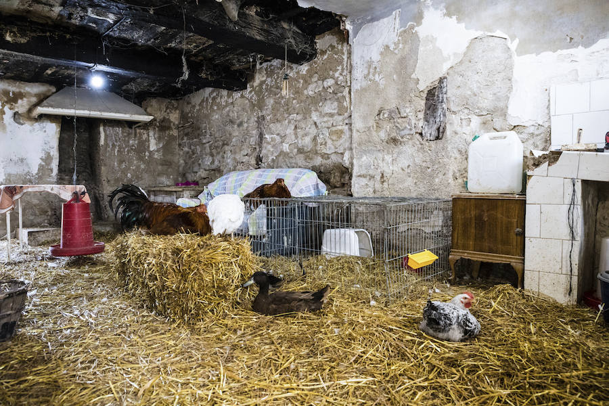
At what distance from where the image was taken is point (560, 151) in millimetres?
2564

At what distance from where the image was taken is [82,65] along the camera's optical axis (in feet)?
16.3

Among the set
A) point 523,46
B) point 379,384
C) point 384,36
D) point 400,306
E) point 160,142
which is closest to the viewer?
point 379,384

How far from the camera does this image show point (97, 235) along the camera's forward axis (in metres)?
6.11

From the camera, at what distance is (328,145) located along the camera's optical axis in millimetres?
4828

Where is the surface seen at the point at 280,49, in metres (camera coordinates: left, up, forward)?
(0.31, 1.99, 4.52)

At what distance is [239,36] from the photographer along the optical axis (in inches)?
159

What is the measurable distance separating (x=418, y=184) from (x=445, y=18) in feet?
5.64

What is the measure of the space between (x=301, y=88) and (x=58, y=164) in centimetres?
488

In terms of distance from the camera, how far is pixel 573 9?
2838 mm

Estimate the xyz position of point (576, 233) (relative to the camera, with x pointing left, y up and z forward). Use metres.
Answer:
(-1.93, -0.21, 2.47)

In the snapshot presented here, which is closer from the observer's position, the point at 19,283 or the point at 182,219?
the point at 19,283

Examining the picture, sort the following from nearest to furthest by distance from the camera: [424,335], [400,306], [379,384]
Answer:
[379,384]
[424,335]
[400,306]

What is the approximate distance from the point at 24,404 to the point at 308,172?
11.9ft

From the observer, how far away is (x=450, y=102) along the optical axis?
3572 millimetres

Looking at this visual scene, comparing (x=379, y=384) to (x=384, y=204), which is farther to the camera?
(x=384, y=204)

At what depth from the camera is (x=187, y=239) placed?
2713 mm

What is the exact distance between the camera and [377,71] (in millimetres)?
4184

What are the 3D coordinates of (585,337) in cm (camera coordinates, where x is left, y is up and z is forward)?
(-165, -79, 205)

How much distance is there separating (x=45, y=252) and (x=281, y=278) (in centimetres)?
399

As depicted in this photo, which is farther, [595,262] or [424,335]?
[595,262]

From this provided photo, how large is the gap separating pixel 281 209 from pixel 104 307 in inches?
73.2

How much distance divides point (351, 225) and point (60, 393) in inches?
128
